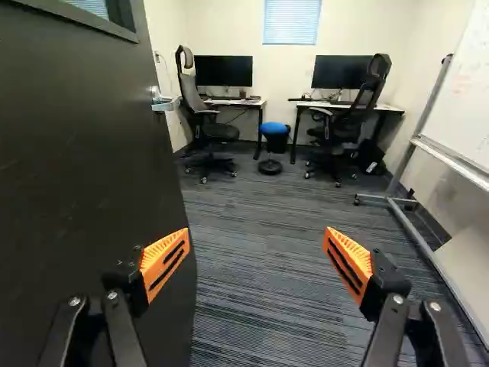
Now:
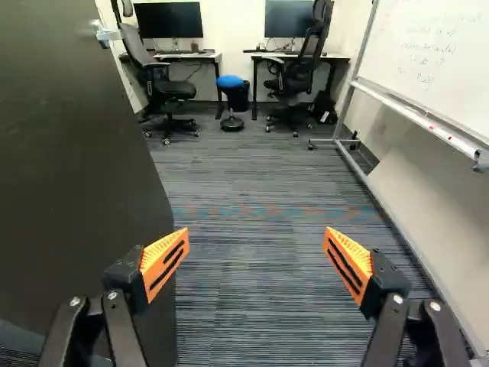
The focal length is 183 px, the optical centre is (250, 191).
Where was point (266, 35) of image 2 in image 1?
[313, 86]
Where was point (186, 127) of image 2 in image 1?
[224, 166]
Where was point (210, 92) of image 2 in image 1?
[252, 133]
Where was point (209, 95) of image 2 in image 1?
[250, 136]
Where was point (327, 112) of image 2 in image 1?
[374, 163]
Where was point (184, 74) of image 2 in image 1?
[230, 116]
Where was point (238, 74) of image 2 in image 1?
[280, 121]
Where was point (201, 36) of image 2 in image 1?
[250, 85]
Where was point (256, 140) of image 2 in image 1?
[294, 187]
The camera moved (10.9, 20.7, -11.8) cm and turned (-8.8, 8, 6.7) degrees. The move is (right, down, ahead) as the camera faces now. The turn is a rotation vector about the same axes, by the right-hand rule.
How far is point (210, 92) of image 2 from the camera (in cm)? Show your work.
In image 1: (252, 133)
Lens distortion: small
Without the rotation = (252, 133) rotated by (8.8, -8, -6.7) degrees = (217, 101)
Shift in y = 101 − 92 = 9 px, too small to triangulate
Depth by eye ≈ 304.1 cm
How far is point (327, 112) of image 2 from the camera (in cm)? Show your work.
In image 1: (374, 163)
Lens distortion: small
Without the rotation = (374, 163) rotated by (8.8, -8, -6.7) degrees = (338, 124)
Shift in y = 124 − 112 = 12 px
Pixels from centre = 124 − 191 = -67 px
Depth = (focal length × move down − pixels from centre × move ahead) / shift = (183 × 20.7 − (-67) × (-11.8)) / 12 = (3788.1 − 790.6) / 12 = 2997.5 / 12 = 249.8 cm
